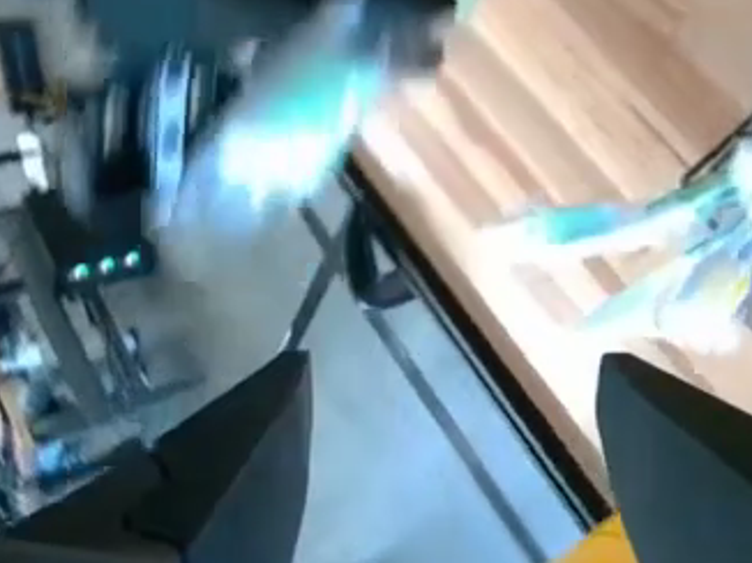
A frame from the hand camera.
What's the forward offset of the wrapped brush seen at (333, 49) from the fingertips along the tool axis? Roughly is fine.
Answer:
6 centimeters.
